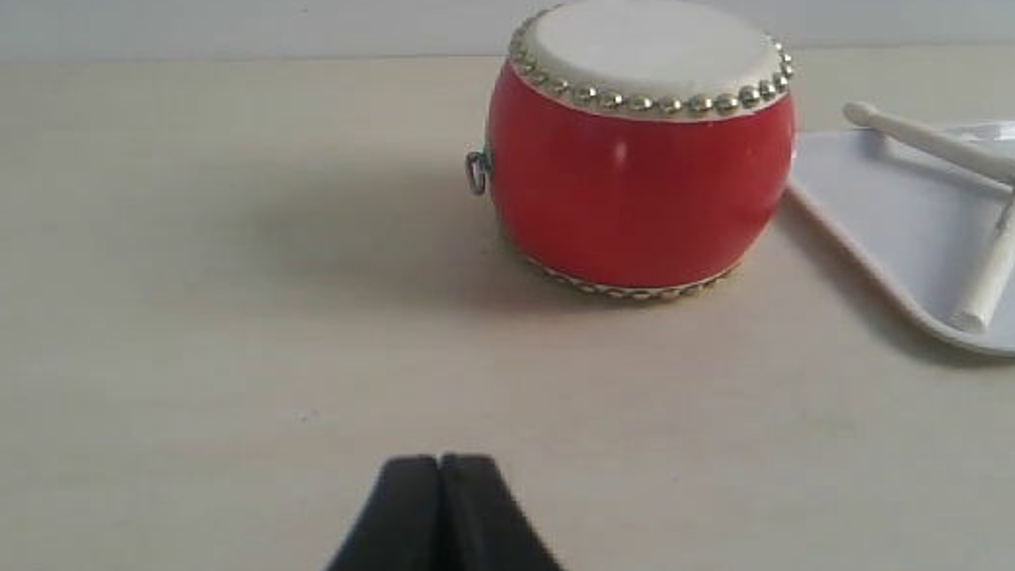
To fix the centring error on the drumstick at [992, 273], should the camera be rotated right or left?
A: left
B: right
B: right
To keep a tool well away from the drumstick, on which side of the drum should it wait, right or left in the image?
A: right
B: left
B: left
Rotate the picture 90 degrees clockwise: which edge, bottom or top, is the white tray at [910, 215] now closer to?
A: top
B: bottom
B: bottom
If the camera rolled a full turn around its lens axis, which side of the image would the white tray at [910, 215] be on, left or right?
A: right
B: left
A: right
